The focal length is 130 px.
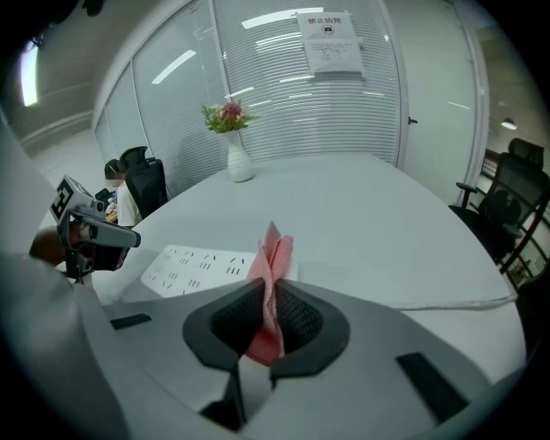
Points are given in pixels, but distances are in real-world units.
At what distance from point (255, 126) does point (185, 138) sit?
2.300 ft

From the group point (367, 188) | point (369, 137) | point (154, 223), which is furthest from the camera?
point (369, 137)

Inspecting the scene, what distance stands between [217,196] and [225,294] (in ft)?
1.343

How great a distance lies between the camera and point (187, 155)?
104.0cm

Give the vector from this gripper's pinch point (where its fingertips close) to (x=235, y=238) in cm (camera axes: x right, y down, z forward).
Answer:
(-6.0, -1.2, 12.1)

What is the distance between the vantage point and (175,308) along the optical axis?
4.8cm

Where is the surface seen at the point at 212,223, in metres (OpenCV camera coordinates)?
(-0.139, 0.017, 0.290)

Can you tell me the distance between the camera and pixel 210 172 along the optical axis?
1076mm

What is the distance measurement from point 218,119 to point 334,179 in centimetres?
45.2

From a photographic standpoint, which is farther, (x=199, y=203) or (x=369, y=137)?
(x=369, y=137)

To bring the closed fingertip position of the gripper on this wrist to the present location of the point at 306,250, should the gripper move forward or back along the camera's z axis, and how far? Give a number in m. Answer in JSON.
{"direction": "forward", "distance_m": 0.070}

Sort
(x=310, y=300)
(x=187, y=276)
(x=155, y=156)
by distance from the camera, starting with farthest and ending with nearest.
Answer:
(x=155, y=156)
(x=187, y=276)
(x=310, y=300)

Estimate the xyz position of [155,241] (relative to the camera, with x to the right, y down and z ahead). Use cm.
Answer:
(-30.3, 6.6, 26.7)

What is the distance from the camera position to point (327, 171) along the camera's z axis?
0.445m

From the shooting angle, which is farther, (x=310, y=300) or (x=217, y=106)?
(x=217, y=106)

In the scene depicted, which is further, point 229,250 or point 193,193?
point 193,193

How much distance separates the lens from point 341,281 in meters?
0.128

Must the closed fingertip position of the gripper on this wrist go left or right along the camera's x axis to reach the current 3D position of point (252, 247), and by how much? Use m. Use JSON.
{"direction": "left", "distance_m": 0.024}

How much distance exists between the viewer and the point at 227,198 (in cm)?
39.6

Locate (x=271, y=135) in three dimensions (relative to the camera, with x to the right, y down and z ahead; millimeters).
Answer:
(-5, -541, 793)

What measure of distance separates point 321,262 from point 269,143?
0.873m

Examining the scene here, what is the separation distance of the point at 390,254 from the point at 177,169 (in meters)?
1.638

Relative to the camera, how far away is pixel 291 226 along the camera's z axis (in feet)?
0.746

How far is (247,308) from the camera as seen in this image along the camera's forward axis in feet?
0.260

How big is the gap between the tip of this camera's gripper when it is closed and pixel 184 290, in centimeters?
10.7

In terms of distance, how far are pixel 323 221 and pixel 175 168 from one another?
1536mm

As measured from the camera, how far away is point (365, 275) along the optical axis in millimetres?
125
